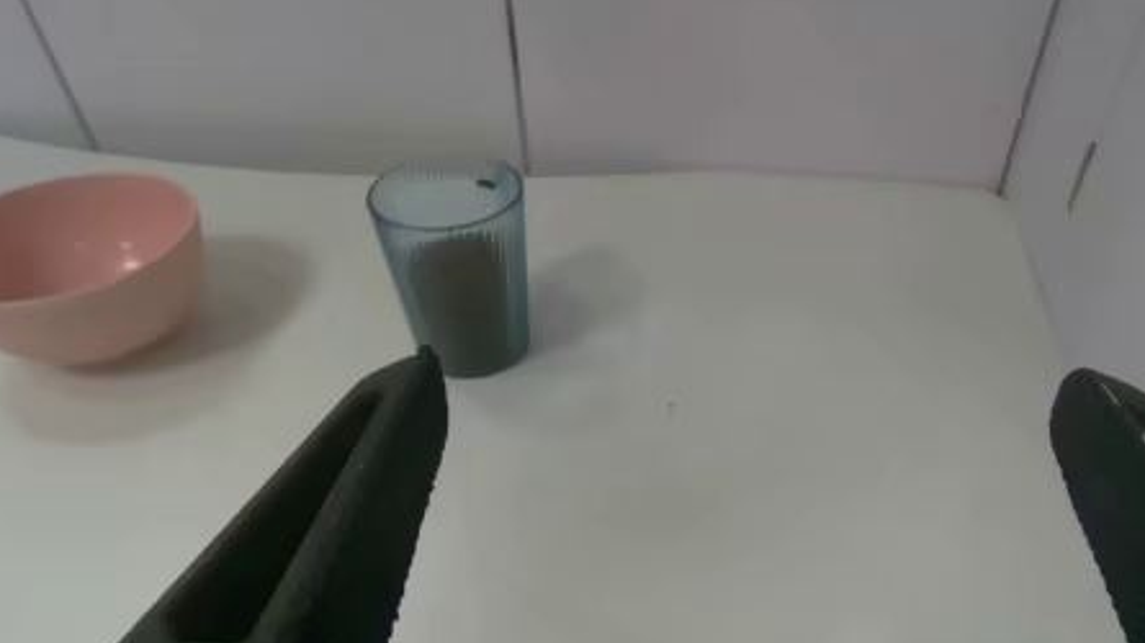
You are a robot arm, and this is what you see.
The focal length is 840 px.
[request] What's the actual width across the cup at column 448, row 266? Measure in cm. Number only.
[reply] 7.5
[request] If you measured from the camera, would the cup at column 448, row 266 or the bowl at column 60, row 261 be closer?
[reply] cup
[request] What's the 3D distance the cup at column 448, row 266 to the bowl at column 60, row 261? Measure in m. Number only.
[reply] 0.296
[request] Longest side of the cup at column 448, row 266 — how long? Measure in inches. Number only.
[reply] 4.9
